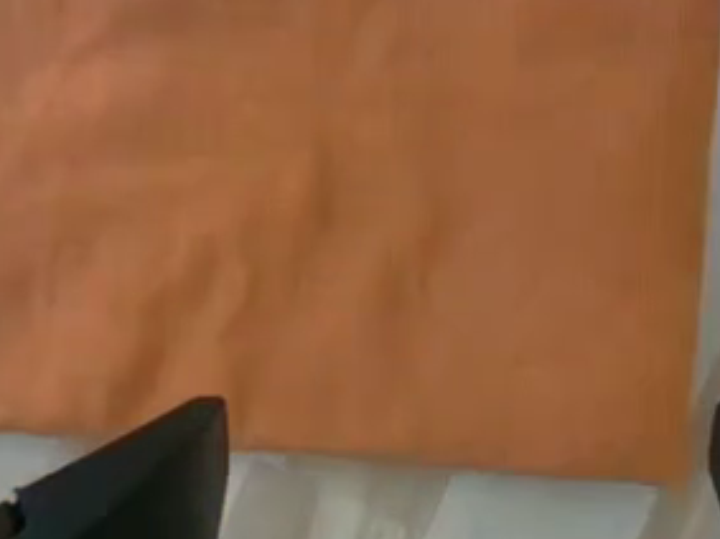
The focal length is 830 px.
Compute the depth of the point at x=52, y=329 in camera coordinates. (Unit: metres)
0.187 metres

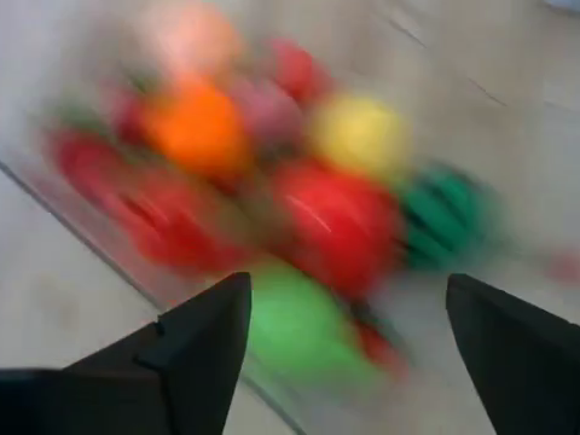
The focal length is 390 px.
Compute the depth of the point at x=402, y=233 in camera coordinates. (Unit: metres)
0.197 metres

